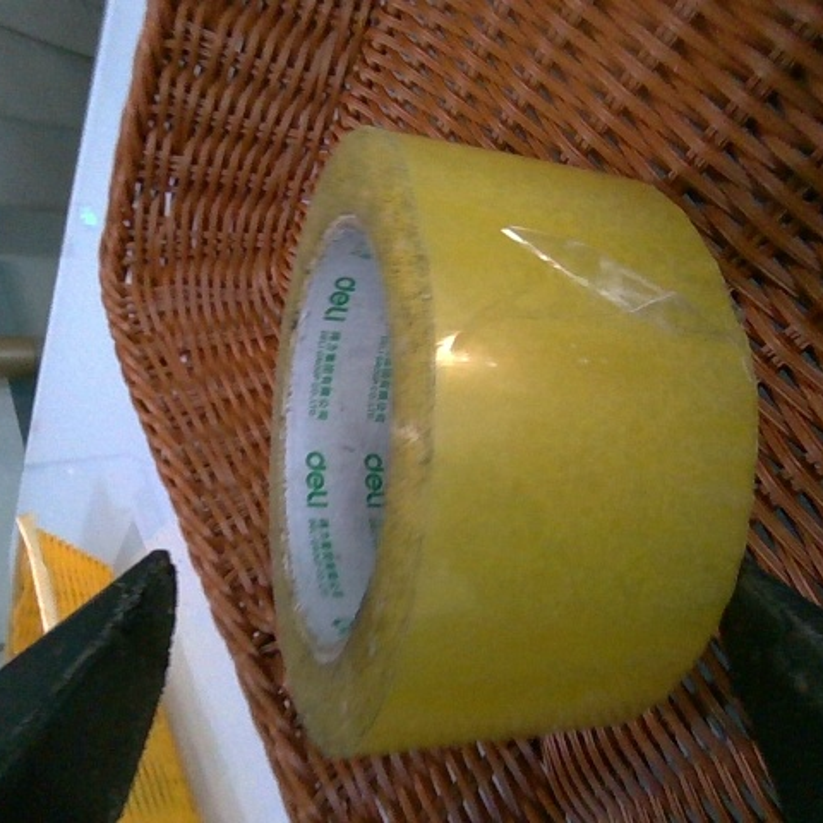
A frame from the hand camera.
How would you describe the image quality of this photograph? Somewhat grainy and soft
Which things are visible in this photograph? Roll of tape, brown wicker surface, yellow fabric-like item, dark gripper fingers
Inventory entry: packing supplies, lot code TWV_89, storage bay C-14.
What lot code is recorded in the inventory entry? TWV_89
In the wrist image, what vertical offset does the wicker located at (698, 103) have from the end effector's pointing axis, in inches? A rough figure will do. Just 2 inches up.
What is the lateral distance, with direction, from the gripper tips to the wicker located at (698, 103), in inches? A rough figure will do. 2 inches to the right to line up with the wicker located at (698, 103).
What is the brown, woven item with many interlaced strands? A wicker surface
What's the distance between the gripper's fingertips and the tape located at (527, 465), in inches? A rough figure will do. Something like 1 inch.
